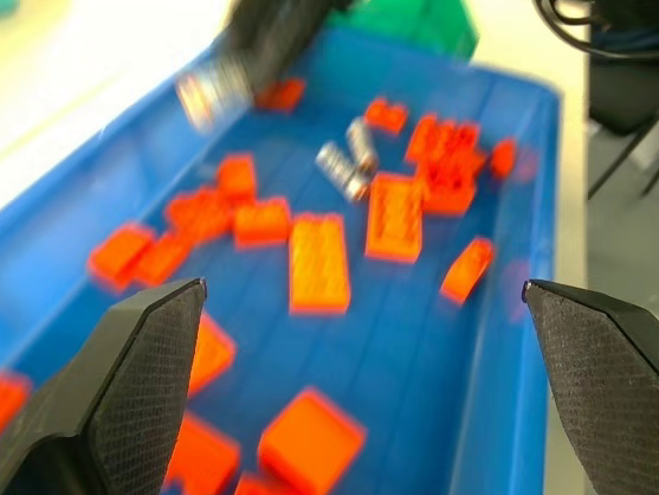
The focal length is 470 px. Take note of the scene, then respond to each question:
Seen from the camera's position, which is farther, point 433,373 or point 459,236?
point 459,236

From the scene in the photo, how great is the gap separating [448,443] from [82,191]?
20.8 centimetres

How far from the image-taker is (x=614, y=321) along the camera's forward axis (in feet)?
0.24

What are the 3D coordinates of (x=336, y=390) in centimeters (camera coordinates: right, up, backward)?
(0.3, -6.6, -21.5)

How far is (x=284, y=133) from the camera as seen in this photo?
338 millimetres

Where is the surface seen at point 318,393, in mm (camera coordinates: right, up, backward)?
(-5, -67, -213)

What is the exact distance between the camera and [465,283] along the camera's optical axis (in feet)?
0.82

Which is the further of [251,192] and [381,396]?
[251,192]

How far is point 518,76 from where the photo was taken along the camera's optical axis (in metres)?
0.33

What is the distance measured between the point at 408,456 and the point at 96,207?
19.2 cm

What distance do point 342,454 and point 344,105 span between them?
27.6 cm

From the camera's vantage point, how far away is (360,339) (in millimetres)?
235

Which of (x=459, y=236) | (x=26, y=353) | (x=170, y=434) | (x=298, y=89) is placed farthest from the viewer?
(x=298, y=89)

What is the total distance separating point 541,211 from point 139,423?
0.718ft

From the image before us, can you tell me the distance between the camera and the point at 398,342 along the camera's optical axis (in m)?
0.24

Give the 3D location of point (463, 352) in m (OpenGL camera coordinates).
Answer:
(0.068, -0.053, -0.236)

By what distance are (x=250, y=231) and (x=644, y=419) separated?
0.706 ft

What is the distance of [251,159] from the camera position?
1.034ft

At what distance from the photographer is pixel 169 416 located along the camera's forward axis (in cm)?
7.8

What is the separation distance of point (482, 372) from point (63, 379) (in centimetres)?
19.3

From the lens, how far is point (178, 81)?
273 mm

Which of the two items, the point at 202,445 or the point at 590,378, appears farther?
the point at 202,445

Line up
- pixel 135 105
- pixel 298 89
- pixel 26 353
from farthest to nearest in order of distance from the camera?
pixel 298 89
pixel 135 105
pixel 26 353
